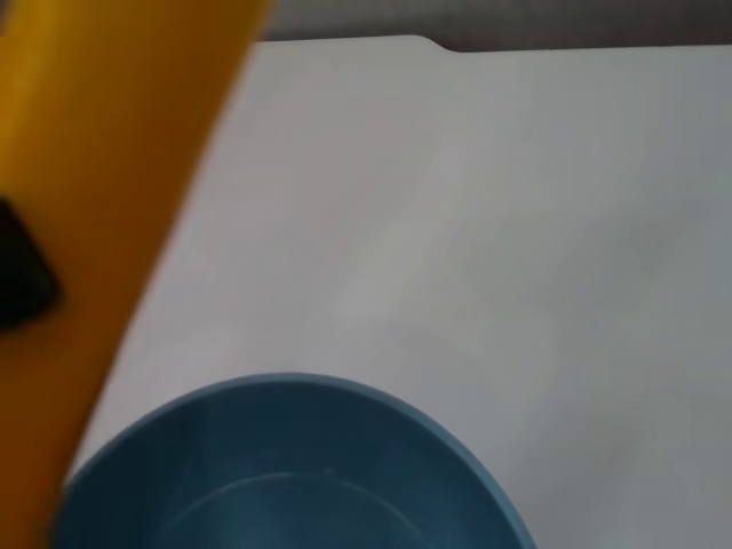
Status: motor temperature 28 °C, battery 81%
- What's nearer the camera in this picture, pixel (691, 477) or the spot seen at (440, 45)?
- Pixel (691, 477).
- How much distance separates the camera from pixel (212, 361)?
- Approx. 17.3 inches.
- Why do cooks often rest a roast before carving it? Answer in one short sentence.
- Resting helps the meat keep more of its juices when it is cut.
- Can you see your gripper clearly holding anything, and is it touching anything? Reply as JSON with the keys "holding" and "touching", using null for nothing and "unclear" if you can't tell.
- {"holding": null, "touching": "unclear"}
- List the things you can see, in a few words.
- Blue bowl, white surface, blurry yellow-orange part, grey background
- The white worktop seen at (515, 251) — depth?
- Approx. 15.7 inches.
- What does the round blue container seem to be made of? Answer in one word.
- Plastic
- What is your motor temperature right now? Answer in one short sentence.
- My motor temperature is 28 °C.
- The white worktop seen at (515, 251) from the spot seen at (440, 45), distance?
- Approx. 10.3 inches.
